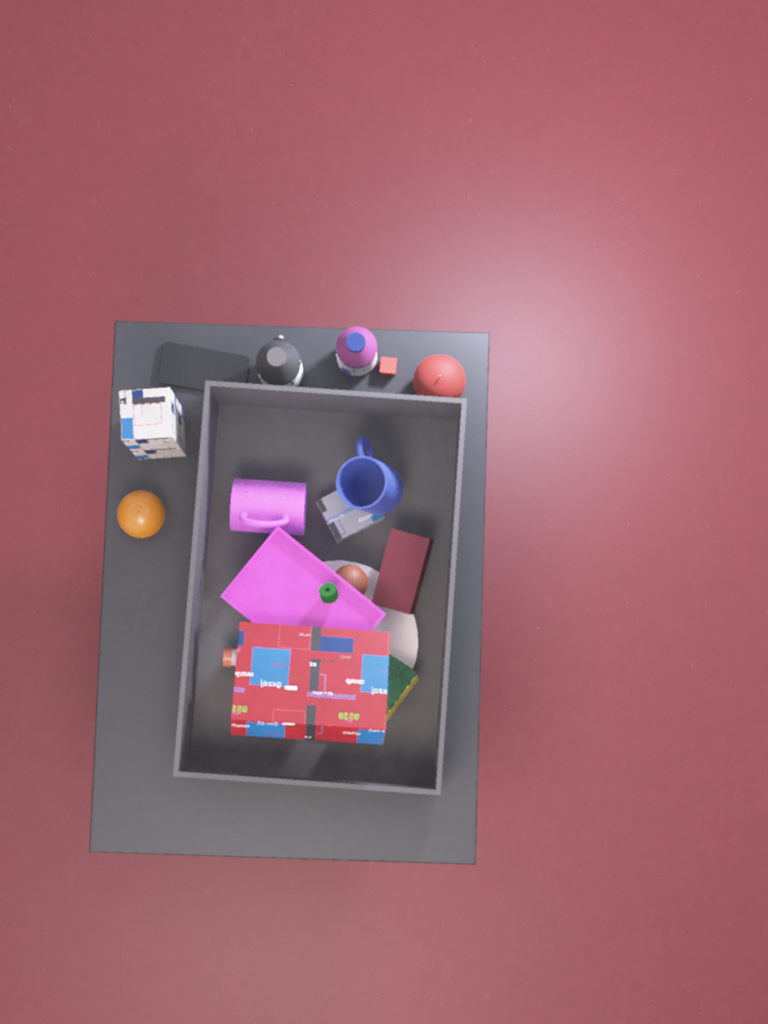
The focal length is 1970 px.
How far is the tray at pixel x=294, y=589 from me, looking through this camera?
The camera is 3.02 m from the tray at pixel x=294, y=589.
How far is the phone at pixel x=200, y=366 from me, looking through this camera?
The camera is 3.17 m from the phone at pixel x=200, y=366.
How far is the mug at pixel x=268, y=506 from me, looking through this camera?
The camera is 3.07 m from the mug at pixel x=268, y=506.
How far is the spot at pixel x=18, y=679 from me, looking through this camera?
The camera is 3.75 m from the spot at pixel x=18, y=679.
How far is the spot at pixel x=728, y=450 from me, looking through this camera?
The camera is 3.80 m from the spot at pixel x=728, y=450.
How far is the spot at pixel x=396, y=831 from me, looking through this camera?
The camera is 3.09 m from the spot at pixel x=396, y=831.
